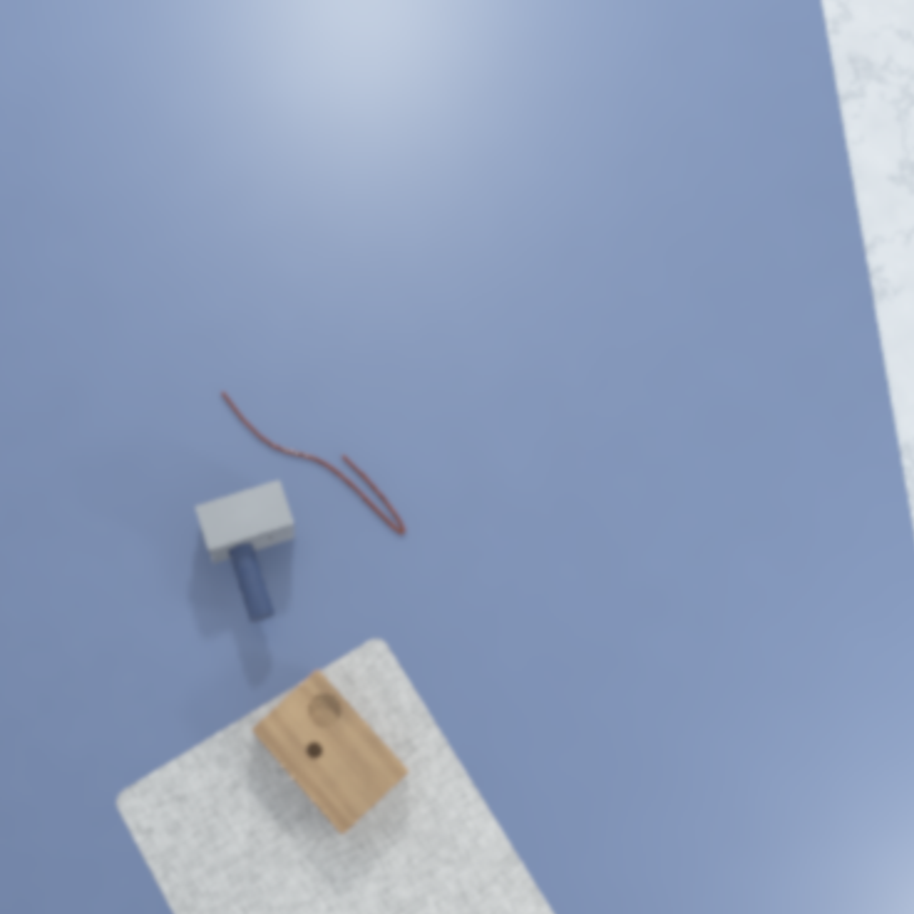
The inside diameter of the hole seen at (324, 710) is 27mm.
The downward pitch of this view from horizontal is 71 deg.
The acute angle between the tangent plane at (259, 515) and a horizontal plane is 0 deg.
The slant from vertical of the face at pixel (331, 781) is 90 deg.
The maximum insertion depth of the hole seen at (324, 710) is 8mm.
